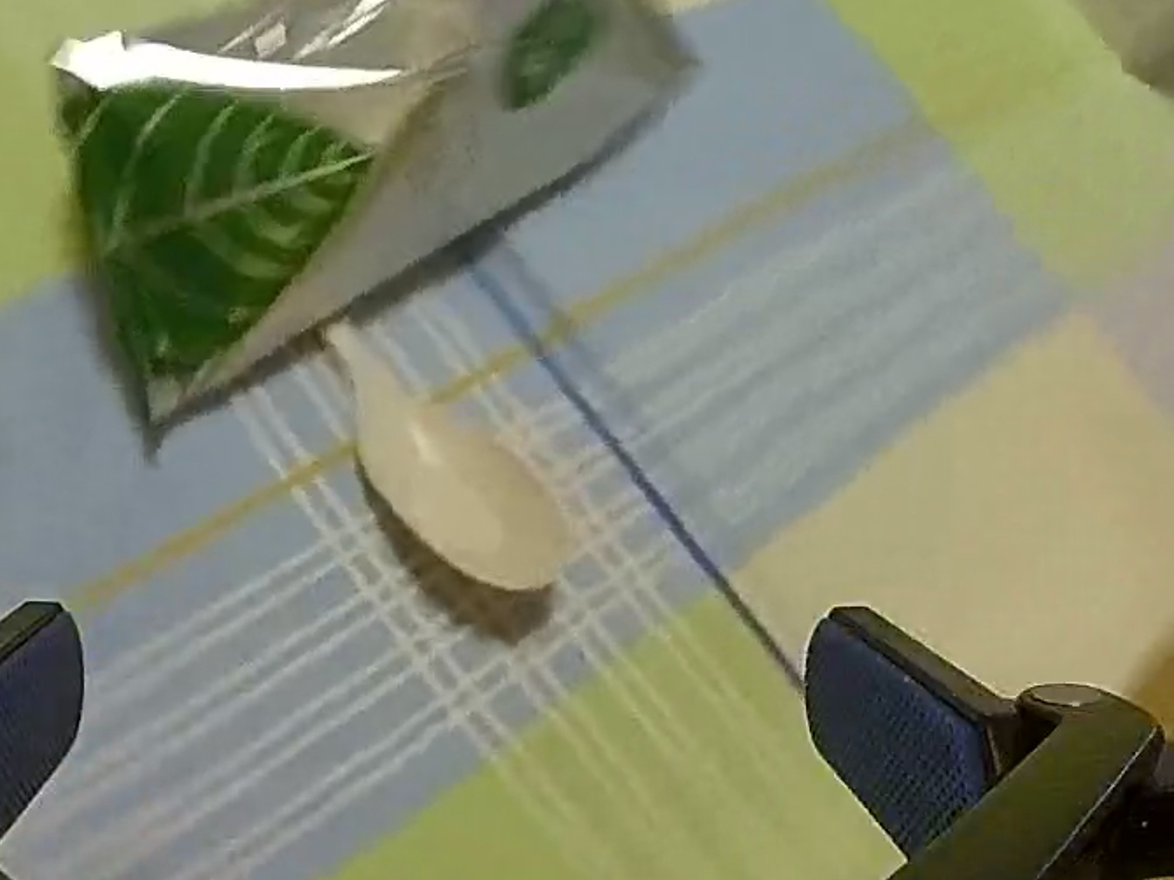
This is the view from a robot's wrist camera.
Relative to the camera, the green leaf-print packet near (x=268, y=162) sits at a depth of twenty-seven centimetres.
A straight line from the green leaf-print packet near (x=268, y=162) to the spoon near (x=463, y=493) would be eight centimetres long.
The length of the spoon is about six centimetres.
